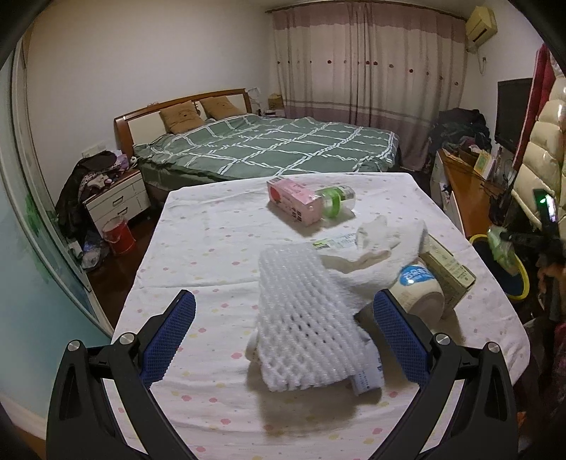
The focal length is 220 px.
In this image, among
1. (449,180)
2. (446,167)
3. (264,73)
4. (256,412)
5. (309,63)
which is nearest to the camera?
(256,412)

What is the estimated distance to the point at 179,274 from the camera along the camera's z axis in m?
0.309

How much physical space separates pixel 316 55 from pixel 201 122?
2034 millimetres

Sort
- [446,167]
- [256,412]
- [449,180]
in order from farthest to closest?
[446,167] > [449,180] > [256,412]

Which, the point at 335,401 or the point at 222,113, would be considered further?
the point at 222,113

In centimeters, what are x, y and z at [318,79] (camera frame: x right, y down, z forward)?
(55.6, -229.4, 262.6)

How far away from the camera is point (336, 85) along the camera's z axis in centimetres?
255.3

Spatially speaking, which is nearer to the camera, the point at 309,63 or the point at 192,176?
the point at 192,176

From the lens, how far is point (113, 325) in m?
0.953

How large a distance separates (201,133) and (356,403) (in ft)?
7.332

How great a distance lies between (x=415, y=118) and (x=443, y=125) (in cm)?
71.7

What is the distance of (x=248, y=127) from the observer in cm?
215.8

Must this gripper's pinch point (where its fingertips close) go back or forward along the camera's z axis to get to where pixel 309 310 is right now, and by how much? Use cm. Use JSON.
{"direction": "forward", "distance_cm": 5.6}

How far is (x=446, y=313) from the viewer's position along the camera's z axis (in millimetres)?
209

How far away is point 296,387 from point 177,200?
471mm

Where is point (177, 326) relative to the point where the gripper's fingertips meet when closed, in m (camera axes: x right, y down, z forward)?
(-0.048, 0.008, -0.045)

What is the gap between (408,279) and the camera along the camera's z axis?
0.175 metres

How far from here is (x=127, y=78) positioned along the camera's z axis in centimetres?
133.5

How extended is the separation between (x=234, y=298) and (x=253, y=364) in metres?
0.097

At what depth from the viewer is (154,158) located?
4.985 ft

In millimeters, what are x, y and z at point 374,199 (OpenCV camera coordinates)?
(215, -77, 465)

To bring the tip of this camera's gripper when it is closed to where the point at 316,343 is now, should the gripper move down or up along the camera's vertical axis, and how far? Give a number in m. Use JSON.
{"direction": "down", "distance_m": 0.056}

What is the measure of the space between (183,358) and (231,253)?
0.185 meters

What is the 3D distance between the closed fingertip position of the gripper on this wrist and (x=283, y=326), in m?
0.063

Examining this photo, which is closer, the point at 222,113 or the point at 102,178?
the point at 102,178

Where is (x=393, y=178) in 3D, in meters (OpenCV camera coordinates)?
(0.298, -0.145, 0.510)

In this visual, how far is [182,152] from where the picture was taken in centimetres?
154.7
